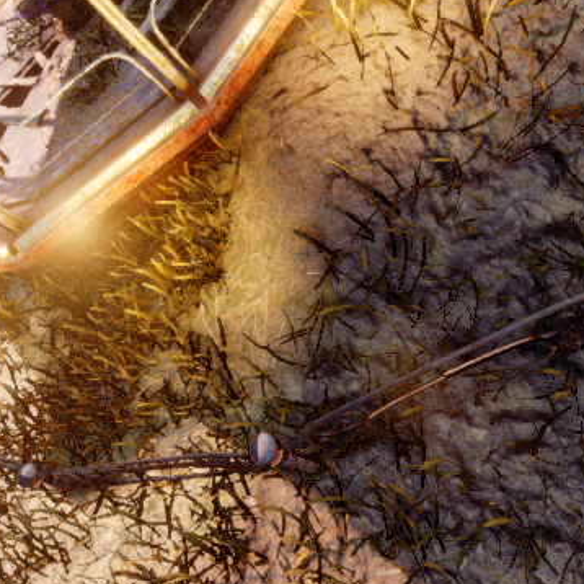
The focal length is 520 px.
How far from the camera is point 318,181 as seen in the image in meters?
3.63

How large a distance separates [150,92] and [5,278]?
9.88 feet

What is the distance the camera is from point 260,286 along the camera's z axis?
3.97 m

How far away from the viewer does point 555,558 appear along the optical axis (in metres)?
2.74

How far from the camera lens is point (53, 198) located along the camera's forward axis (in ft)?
14.0

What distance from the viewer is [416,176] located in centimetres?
307

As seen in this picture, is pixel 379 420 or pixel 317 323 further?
pixel 317 323

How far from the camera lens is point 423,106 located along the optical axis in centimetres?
326

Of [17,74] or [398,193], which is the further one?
[17,74]

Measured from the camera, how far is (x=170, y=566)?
3604 millimetres

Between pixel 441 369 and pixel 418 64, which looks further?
pixel 418 64

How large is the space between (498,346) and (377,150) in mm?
1376

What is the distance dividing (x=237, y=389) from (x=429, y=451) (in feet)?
4.41

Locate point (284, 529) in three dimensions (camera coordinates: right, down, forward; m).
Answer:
(-0.06, 1.34, 3.17)

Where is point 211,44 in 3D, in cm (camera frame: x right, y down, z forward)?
(-65, -198, 392)

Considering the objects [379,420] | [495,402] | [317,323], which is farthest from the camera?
[317,323]

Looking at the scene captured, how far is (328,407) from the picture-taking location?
3.14 metres

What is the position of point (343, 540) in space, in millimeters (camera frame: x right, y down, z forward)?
(269, 1384, 3164)

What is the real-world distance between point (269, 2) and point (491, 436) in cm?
319

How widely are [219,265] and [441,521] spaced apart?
2.12m

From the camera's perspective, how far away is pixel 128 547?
150 inches

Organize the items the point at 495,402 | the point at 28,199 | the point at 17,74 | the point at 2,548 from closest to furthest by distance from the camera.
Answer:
the point at 495,402
the point at 2,548
the point at 28,199
the point at 17,74

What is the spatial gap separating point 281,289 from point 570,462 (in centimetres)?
195
